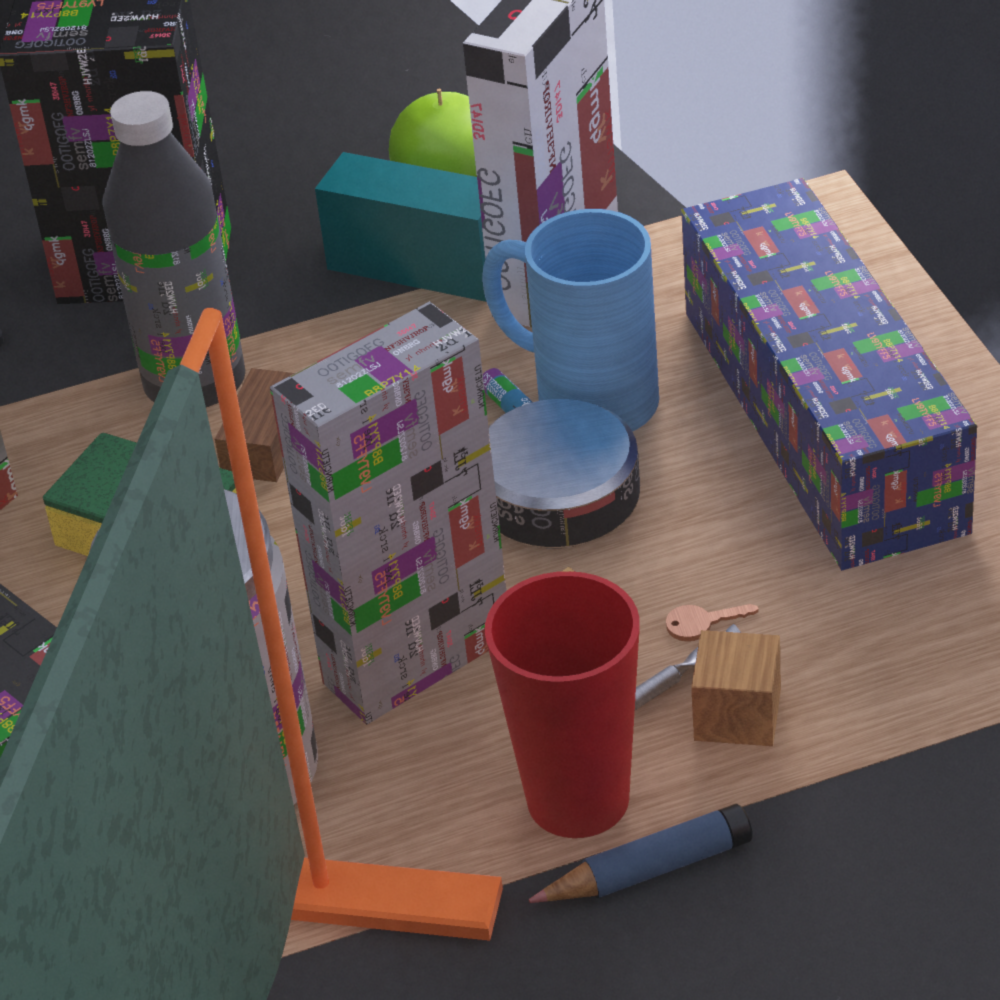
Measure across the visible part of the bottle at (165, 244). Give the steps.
Physical size ≈ 5.7 cm
Opposite edges: (114, 255), (220, 234)
Size in pixels = √((220 − 114)² + (255 − 234)²) = 108 px
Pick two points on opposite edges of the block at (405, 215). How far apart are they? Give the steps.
Physical size ≈ 6.8 cm
Opposite edges: (393, 282), (415, 166)
Size in pixels = √((415 − 393)² + (282 − 166)²) = 118 px
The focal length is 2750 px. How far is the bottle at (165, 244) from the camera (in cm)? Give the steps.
Distance = focal length × physical size ÷ size in pixels = 2750 × 5.7 ÷ 108 = 145.1 cm
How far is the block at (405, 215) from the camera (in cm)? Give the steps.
Distance = focal length × physical size ÷ size in pixels = 2750 × 6.8 ÷ 118 = 158.5 cm
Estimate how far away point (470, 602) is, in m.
1.329
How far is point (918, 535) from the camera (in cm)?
137.9
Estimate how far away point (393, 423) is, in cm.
122.9
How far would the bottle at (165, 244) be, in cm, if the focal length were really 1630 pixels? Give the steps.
Distance = focal length × physical size ÷ size in pixels = 1630 × 5.7 ÷ 108 = 86.0 cm
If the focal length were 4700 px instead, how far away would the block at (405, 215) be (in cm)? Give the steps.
Distance = focal length × physical size ÷ size in pixels = 4700 × 6.8 ÷ 118 = 270.8 cm
